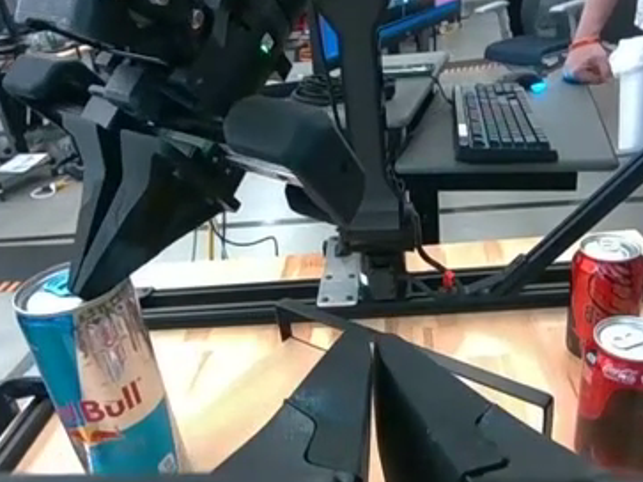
Given pixel (526, 94) and pixel (399, 139), return the one farther from the camera.
pixel (526, 94)

Where along the depth axis is pixel (388, 117), counting from the camera? Answer in metres. A rough figure will do.
1.01

Find which of pixel (507, 385) and pixel (137, 250) lies farther from the camera.
pixel (507, 385)

Find the distance between pixel (162, 365) and the camera. Answer in metres. A rough figure will do.
0.67

What's the camera depth reading for pixel (257, 27)? Answer in metres. A rough figure will do.
0.25

Give the 3D distance separating pixel (162, 365) and pixel (137, 250). Answer in metres. A rough figure will do.
0.45

How far apart, point to point, are pixel (399, 139) and pixel (388, 117)? Answer in metres. A rough figure will do.
0.05

dist pixel (526, 94) to pixel (507, 385)? Answer in metres. A rough figure will do.
1.05

